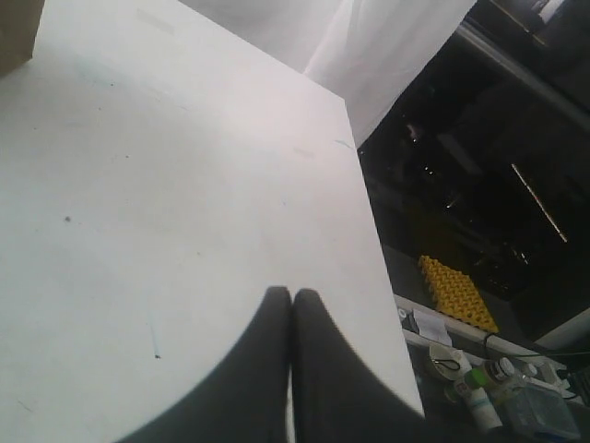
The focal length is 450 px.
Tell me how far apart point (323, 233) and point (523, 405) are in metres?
1.745

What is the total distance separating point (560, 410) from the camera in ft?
6.174

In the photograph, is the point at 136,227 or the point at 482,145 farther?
the point at 482,145

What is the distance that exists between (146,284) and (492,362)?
1.815 m

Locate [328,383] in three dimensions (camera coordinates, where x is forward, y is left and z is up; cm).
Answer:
(7.5, -0.6, -3.0)

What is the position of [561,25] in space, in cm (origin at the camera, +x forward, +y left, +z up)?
(209.9, -122.7, 80.9)

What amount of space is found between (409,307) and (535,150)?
122.9 centimetres

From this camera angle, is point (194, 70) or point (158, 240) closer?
point (158, 240)

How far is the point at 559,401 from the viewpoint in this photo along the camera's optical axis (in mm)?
1919

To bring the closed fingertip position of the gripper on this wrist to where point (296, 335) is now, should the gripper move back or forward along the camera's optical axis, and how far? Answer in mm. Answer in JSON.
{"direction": "back", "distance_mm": 27}

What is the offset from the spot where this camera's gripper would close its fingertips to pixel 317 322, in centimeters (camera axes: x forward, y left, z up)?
(-2.4, -0.6, 0.6)

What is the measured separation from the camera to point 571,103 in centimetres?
222.6

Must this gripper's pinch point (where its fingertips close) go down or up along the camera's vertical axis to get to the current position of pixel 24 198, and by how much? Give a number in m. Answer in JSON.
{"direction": "up", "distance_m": 0.034}

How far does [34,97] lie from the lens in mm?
359

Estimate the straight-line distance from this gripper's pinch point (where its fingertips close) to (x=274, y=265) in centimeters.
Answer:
25.6

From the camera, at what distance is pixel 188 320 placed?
294 mm

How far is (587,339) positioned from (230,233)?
2462 millimetres

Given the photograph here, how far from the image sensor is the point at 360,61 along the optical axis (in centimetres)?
81.2

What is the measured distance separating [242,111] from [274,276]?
0.236m

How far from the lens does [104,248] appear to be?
298mm

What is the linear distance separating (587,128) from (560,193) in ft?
1.116

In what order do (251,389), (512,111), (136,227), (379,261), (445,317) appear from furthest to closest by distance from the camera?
1. (512,111)
2. (445,317)
3. (379,261)
4. (136,227)
5. (251,389)

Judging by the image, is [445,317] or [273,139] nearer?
[273,139]

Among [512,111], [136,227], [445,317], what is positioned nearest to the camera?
[136,227]

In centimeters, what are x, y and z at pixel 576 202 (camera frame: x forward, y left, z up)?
(230.9, -142.2, -0.2)

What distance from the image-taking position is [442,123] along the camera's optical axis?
93.44 inches

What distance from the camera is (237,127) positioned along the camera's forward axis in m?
0.496
